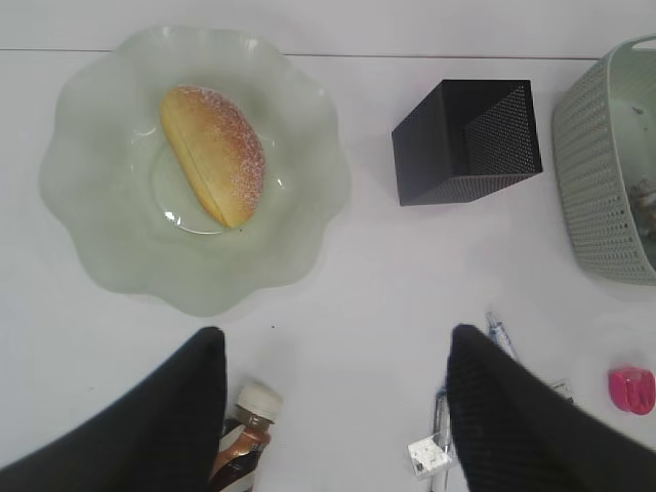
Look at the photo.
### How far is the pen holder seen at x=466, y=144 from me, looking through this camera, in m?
0.466

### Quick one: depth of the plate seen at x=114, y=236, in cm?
37.5

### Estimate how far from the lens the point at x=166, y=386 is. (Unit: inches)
3.5

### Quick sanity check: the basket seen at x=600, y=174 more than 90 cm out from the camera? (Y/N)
N

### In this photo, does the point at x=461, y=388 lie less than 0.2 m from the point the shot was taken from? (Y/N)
Y

